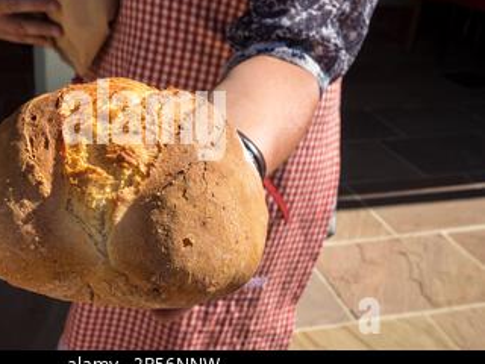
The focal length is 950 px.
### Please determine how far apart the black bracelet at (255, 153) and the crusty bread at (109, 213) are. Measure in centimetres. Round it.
17

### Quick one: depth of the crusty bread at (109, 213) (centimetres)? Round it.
84

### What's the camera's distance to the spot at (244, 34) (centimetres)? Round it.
102

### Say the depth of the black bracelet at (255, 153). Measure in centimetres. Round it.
92

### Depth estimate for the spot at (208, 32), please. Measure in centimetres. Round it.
115

